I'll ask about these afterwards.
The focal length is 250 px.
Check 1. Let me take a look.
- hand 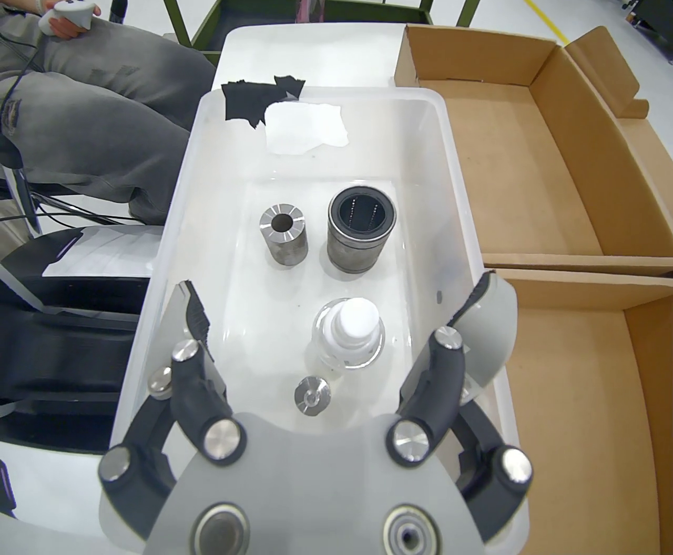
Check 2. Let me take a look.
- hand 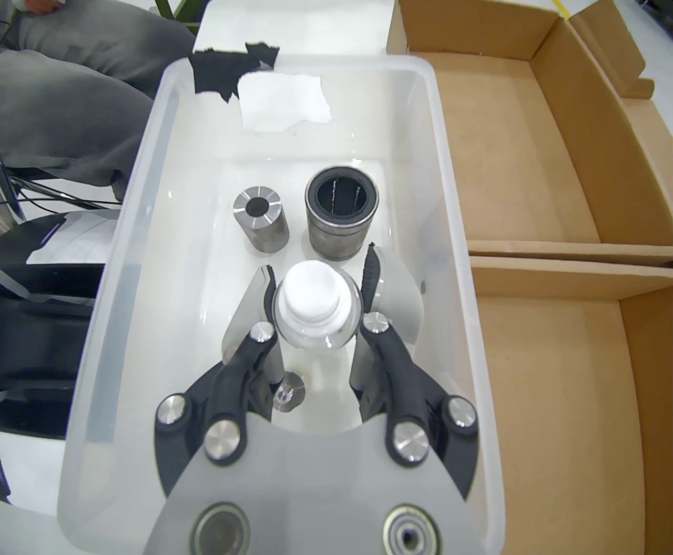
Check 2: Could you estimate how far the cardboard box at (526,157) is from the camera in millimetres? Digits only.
273
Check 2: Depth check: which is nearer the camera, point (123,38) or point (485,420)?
point (485,420)
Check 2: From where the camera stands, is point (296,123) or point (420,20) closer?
point (296,123)
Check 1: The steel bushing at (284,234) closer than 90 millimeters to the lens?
No.
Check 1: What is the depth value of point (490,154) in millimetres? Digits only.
303
